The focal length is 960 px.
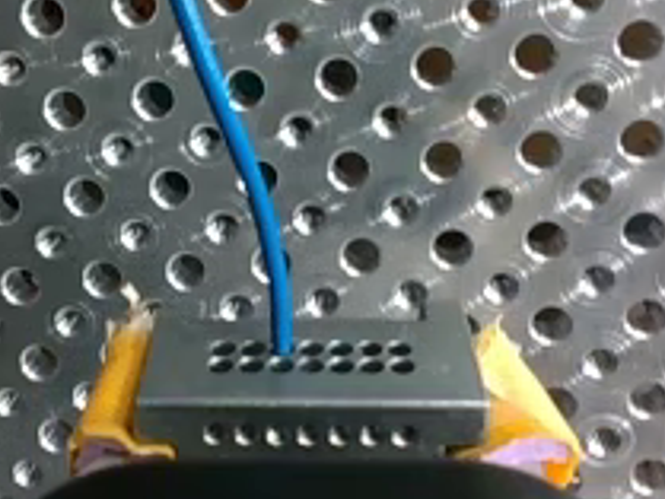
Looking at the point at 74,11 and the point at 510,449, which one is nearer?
the point at 510,449

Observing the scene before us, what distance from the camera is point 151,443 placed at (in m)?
0.123

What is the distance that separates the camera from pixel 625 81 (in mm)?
196

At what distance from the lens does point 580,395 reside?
222 mm

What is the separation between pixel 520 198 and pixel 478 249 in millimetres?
14

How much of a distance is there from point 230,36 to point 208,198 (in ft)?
0.118

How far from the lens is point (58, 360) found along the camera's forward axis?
22.8cm

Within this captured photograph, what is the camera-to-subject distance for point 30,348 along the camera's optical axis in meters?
0.228

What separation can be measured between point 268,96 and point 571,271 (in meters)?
0.076

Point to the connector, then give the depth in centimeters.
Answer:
(313, 376), 12.4 centimeters

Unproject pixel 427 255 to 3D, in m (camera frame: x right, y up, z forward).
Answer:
(0.021, -0.001, 0.212)

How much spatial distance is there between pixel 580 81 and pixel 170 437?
4.63 inches

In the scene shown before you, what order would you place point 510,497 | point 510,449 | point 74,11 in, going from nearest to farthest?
point 510,497 → point 510,449 → point 74,11

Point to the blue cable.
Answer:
(214, 87)

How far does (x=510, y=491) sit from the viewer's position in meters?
0.089

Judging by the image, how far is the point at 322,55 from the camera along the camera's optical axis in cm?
19.8

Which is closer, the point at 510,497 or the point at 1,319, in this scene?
the point at 510,497

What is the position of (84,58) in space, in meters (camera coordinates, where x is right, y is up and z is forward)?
(-0.053, 0.041, 0.202)

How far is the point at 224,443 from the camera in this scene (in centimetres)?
12.3
